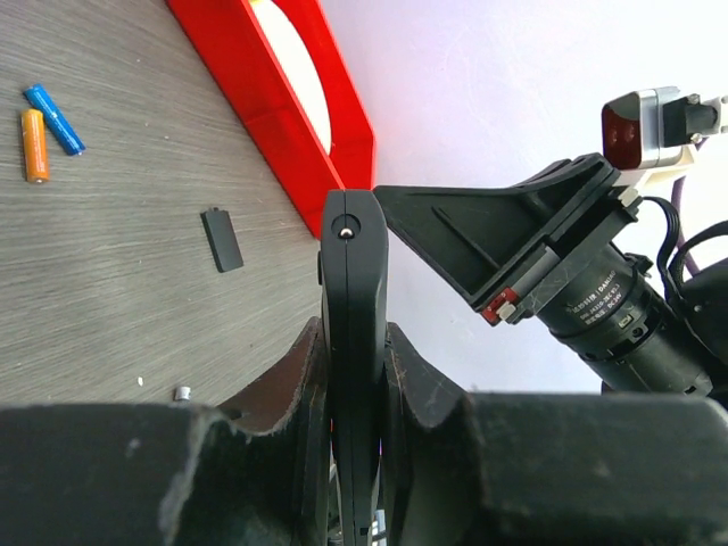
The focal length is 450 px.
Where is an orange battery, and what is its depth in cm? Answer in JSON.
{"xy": [34, 130], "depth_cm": 25.2}
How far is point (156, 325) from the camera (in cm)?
31.6
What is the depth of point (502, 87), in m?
0.73
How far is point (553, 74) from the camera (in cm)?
70.8
